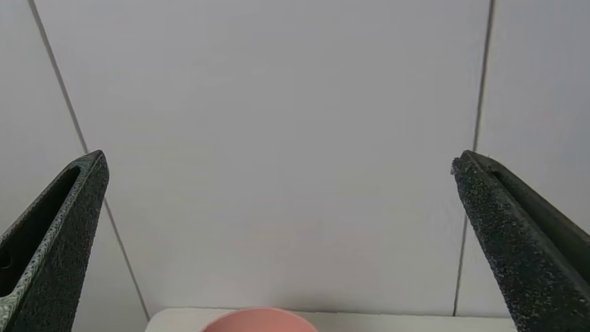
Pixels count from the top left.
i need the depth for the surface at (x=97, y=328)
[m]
About 0.629 m.
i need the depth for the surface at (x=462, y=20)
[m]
About 0.382 m.
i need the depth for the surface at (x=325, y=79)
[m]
About 0.414 m.
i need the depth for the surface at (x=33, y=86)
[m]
About 0.431 m.
